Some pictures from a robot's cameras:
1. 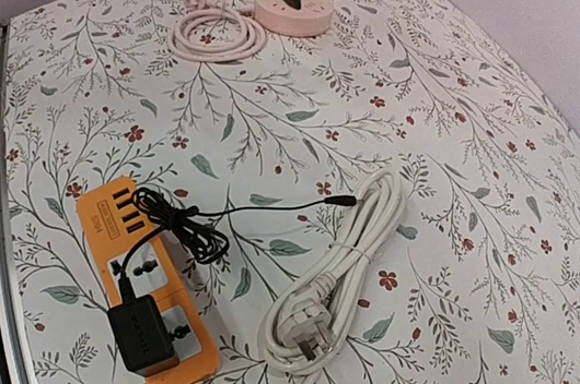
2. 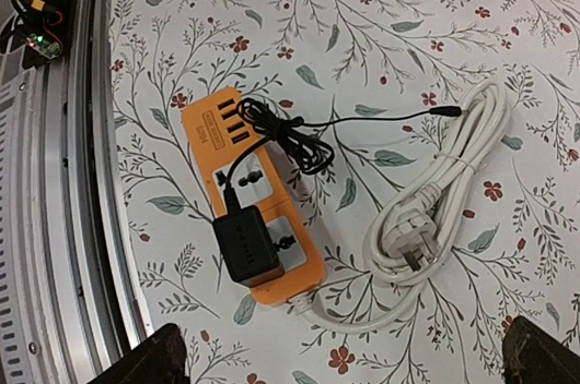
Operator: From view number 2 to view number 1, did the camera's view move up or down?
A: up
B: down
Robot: A
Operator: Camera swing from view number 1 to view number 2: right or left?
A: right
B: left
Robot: B
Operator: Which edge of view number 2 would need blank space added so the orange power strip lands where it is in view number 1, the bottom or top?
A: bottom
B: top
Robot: B
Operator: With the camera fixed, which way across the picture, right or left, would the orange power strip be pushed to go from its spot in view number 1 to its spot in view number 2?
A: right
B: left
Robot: A
